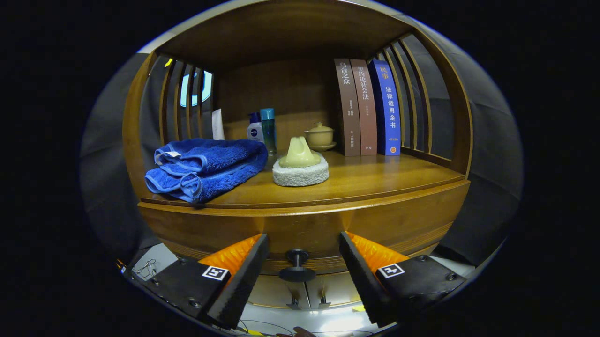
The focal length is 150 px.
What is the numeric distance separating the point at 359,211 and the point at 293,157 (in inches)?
4.20

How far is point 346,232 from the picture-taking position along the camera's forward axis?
128mm

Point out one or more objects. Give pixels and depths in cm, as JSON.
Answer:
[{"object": "yellowish handle", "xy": [300, 154], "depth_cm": 18.8}, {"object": "folded blue towel", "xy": [206, 168], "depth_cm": 15.8}, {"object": "saucer", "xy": [323, 148], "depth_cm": 37.7}]

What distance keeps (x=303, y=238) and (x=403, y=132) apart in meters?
0.349

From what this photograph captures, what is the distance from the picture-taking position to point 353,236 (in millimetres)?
121

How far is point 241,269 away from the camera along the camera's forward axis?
0.073 m

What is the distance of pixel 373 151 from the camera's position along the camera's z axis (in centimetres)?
31.2

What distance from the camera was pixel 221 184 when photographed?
0.163m

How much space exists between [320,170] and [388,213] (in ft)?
0.308

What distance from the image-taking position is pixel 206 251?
13.7 centimetres

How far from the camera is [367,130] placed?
0.298 meters

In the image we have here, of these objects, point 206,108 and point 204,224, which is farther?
point 206,108

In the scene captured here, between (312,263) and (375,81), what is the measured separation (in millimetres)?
394

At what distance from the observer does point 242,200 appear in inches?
5.94

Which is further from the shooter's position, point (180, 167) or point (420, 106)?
point (420, 106)

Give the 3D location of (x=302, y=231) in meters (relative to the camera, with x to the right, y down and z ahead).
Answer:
(-0.001, 0.058, 0.128)

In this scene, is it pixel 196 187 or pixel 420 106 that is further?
pixel 420 106

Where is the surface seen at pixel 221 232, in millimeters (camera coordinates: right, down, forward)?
(-82, 67, 130)
